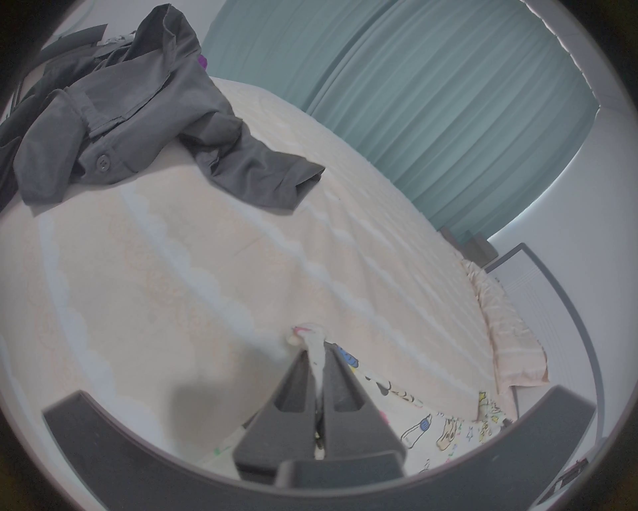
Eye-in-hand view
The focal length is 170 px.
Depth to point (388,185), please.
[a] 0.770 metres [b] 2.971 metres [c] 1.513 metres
a

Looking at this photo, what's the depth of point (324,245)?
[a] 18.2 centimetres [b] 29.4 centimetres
a

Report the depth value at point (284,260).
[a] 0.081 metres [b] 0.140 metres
b

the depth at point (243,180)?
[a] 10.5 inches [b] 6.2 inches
b

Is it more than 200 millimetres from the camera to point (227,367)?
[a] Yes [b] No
b

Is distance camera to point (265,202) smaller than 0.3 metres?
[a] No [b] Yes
b

